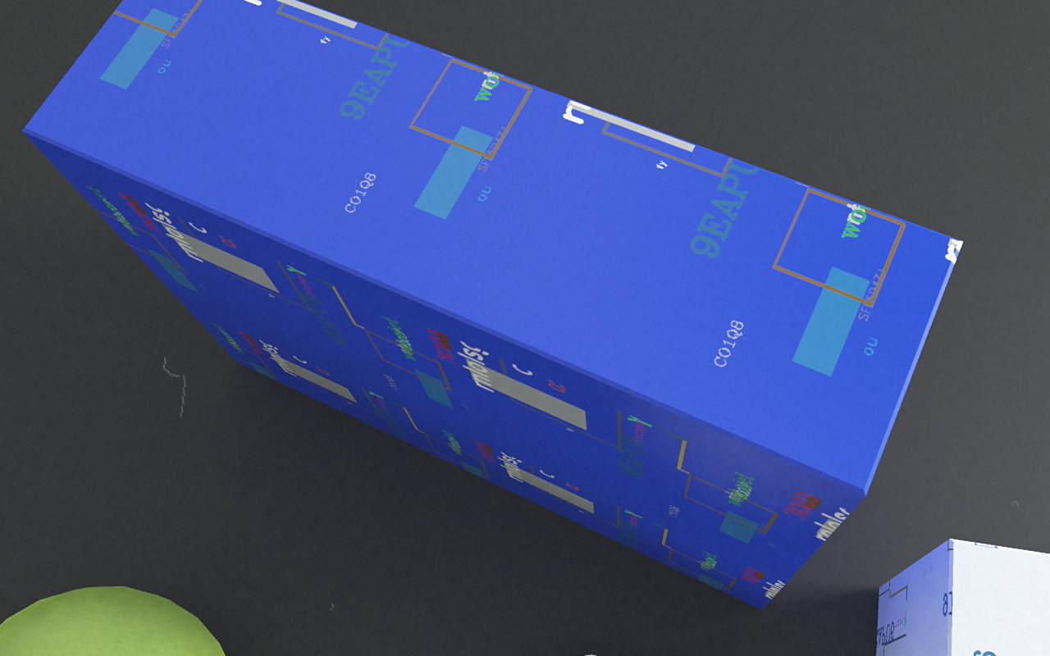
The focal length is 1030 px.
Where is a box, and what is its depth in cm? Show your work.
Position in the image: (509, 275)
Edges: (37, 110), (887, 435)
Size in pixels = sqrt((887 - 37)^2 + (435 - 110)^2) = 910 px
Actual size ≈ 20.3 cm
Depth = focal length * actual size / size in pixels = 1030 * 20.3 / 910 = 23.0 cm
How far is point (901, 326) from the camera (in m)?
0.205
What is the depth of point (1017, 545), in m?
0.334
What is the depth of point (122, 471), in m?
0.369
